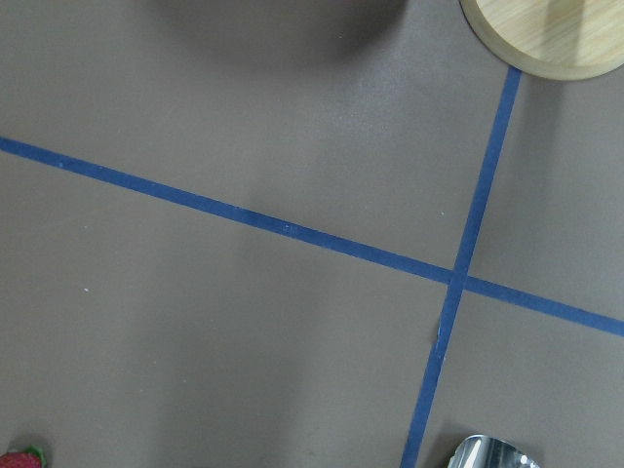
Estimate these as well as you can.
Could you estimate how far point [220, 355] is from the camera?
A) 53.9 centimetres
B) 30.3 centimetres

B

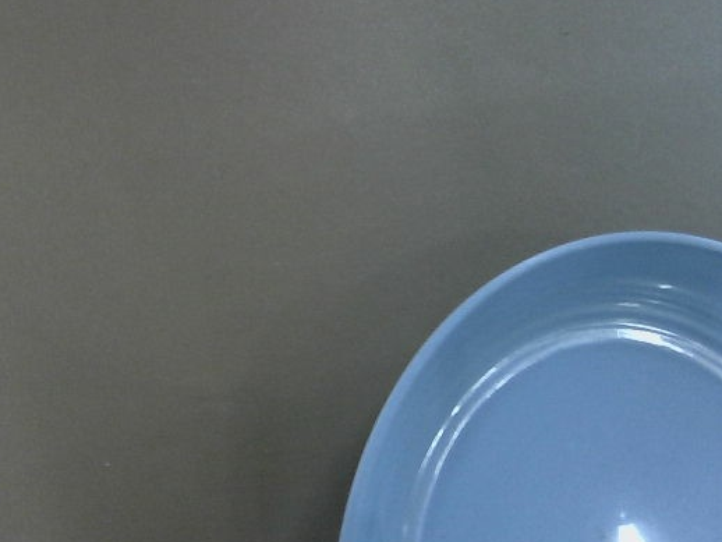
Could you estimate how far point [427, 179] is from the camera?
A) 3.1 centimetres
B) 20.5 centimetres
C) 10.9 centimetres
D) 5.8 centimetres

B

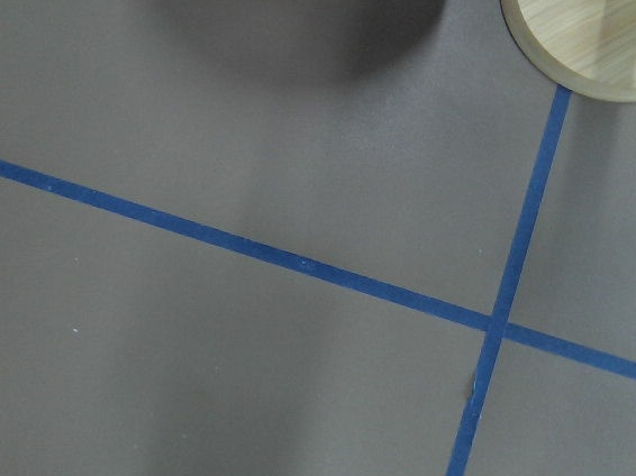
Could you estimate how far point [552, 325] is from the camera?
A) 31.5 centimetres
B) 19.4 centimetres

A

